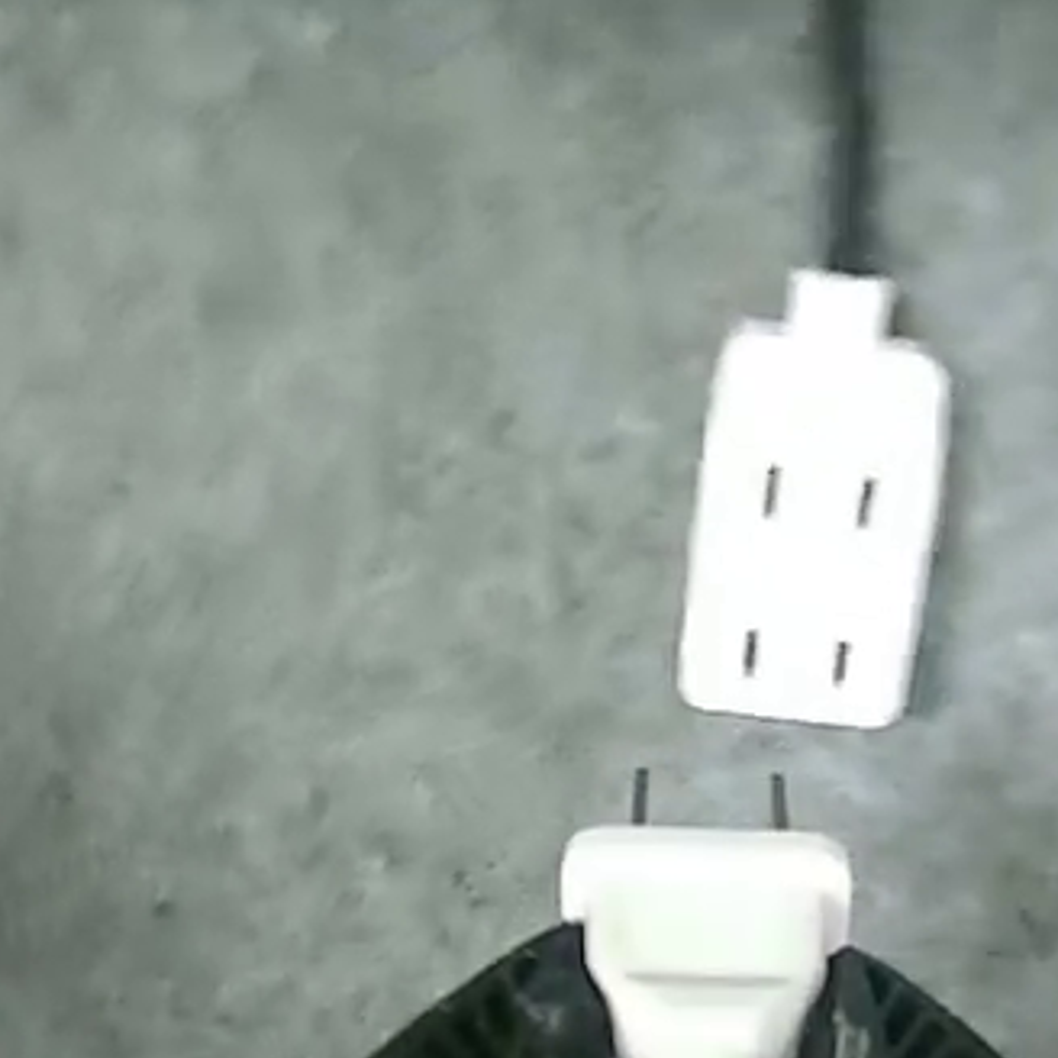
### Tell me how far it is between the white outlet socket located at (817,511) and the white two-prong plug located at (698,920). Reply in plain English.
They're about 9.3 cm apart.

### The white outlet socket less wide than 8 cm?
yes

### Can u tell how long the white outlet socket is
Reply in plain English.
I make the white outlet socket about 6.3 cm.

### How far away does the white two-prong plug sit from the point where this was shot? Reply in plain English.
I'd estimate 12.8 cm.

